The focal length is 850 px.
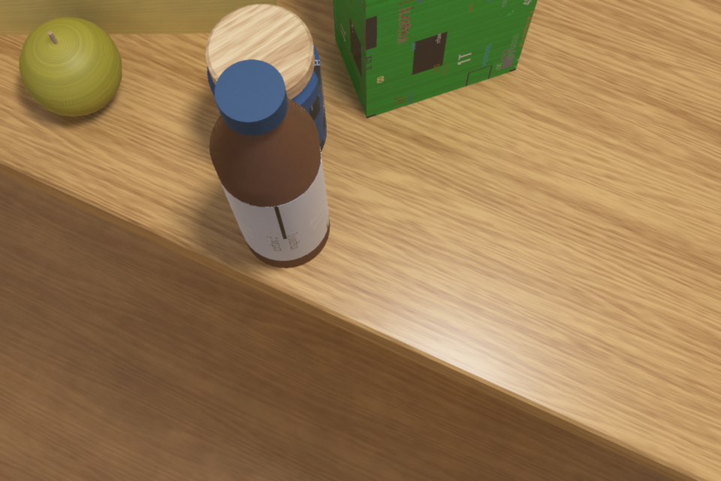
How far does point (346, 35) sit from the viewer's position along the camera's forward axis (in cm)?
51.3

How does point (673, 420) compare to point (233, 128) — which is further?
point (673, 420)

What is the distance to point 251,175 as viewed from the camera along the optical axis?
15.44 inches

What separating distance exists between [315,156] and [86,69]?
0.182 metres

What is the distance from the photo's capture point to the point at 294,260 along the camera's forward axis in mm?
501

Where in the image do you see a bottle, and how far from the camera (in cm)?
(269, 165), 38.8 cm

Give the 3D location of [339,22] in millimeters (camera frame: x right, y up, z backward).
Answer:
(-13, 134, -521)

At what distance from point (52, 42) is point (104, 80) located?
0.117ft

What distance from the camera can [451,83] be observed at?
0.540 m

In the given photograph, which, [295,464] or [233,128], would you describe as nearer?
[233,128]

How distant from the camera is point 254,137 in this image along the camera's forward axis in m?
0.374

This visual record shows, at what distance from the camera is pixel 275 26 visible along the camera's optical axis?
1.469 ft

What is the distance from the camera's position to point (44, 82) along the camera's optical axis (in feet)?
1.647

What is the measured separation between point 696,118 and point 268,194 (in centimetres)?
29.9

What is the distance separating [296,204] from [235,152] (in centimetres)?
5.1

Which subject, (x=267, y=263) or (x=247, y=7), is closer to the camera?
(x=247, y=7)

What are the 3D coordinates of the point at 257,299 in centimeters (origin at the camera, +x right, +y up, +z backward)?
(-16.3, -9.4, -135.7)

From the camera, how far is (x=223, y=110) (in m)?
0.358
